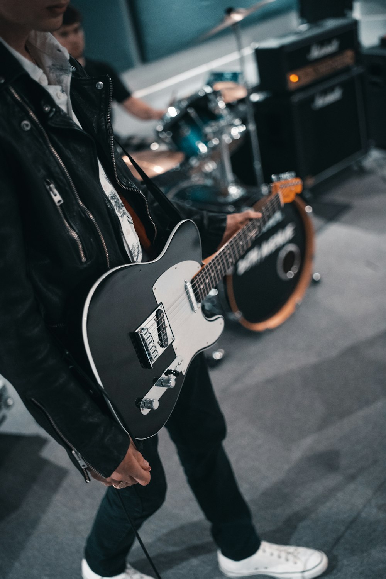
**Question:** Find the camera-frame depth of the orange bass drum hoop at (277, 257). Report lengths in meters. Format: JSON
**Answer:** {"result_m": 3.33}

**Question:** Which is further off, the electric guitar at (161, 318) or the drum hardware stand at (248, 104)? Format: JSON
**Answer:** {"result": "drum hardware stand"}

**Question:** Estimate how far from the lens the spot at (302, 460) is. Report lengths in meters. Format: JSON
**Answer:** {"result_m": 2.71}

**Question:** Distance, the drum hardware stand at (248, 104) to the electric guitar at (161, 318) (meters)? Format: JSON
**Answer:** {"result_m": 1.99}

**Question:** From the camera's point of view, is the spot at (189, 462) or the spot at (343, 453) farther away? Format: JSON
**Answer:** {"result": "spot at (343, 453)"}

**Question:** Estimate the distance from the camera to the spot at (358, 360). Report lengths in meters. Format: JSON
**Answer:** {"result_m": 3.09}

